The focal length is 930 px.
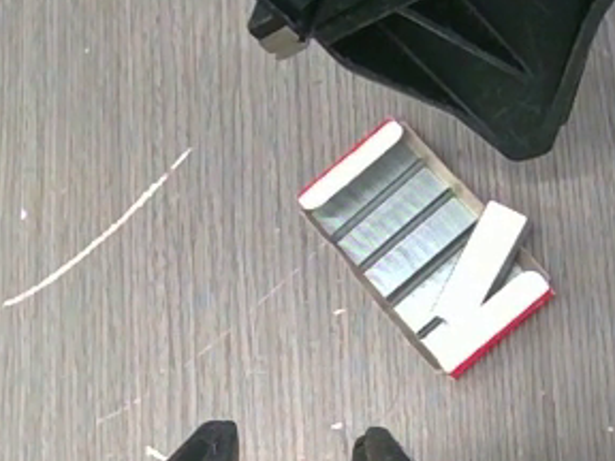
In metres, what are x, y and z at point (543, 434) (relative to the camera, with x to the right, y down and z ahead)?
(0.068, 0.059, 0.259)

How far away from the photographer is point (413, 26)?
21.7cm

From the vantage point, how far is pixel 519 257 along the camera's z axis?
0.272 metres

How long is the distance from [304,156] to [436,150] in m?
0.042

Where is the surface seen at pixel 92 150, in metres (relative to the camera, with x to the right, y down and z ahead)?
(-0.071, -0.026, 0.313)

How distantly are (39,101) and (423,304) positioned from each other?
15.0 cm

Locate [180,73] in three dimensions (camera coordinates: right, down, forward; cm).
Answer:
(-4.2, -5.1, 31.3)

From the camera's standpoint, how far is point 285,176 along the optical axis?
0.972 feet

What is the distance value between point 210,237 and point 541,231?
0.336 feet

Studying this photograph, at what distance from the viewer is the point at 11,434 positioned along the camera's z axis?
0.961ft

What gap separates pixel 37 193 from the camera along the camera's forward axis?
313mm

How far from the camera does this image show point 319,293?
284mm

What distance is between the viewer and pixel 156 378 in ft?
0.944

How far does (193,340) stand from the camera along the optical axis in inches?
11.36

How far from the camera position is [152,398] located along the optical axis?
0.286 m

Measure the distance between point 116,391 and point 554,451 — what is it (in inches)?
5.32
